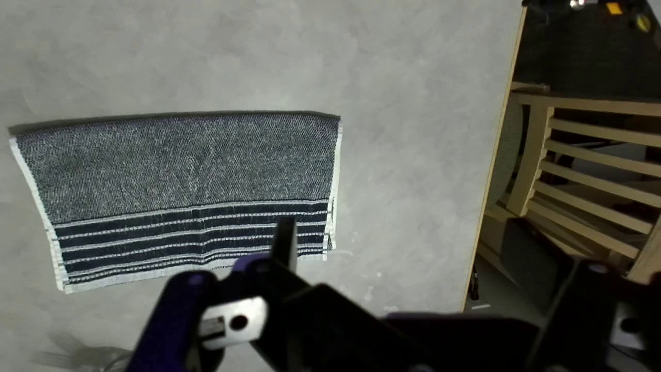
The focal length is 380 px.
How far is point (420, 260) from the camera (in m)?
0.728
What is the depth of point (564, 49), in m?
1.584
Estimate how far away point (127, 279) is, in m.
0.575
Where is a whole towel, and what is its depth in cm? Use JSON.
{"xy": [181, 165], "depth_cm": 53.1}
